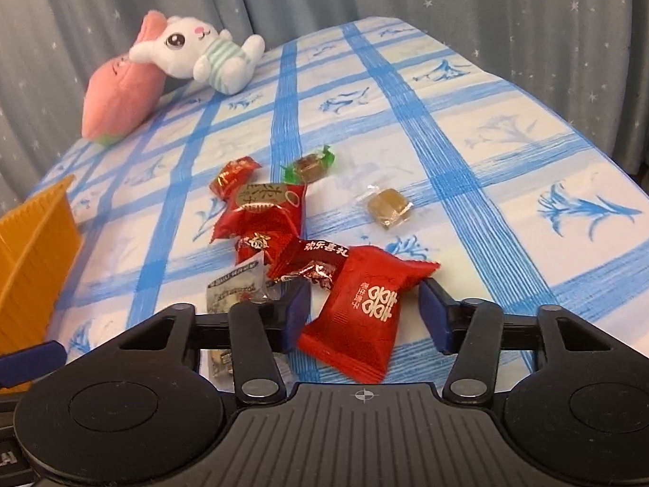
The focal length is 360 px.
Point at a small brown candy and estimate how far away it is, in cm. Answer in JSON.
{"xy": [389, 207], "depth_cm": 21.5}
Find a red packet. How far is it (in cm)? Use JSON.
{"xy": [353, 336], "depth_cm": 13.2}
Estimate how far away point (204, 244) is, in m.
0.247
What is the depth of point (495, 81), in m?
0.322
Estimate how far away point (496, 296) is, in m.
0.161
